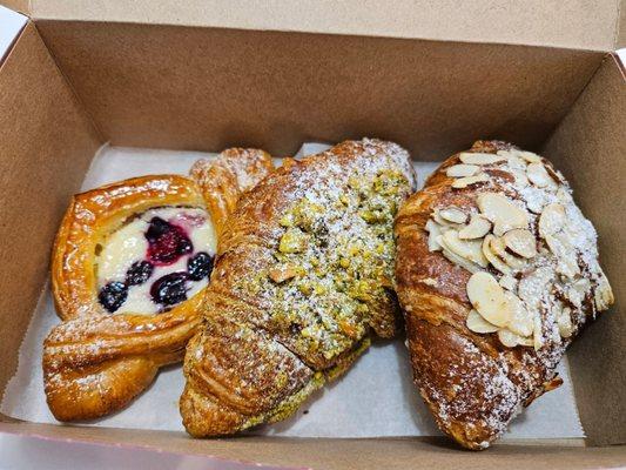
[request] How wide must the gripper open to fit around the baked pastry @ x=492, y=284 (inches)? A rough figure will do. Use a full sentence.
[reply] Edge to edge, the baked pastry @ x=492, y=284 spans 4 inches.
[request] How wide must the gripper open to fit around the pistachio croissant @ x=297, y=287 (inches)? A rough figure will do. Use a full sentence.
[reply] Edge to edge, the pistachio croissant @ x=297, y=287 spans 3 inches.
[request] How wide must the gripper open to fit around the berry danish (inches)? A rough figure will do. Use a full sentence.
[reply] Edge to edge, the berry danish spans 3 inches.
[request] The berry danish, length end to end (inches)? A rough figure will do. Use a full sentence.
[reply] End to end, the berry danish spans about 6 inches.
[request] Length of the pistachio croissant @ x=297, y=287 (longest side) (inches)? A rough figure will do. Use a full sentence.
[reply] The physical length of the pistachio croissant @ x=297, y=287 comes to roughly 6 inches.
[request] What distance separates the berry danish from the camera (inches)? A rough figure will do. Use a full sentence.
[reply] The photo places the berry danish at a depth of 18 inches.
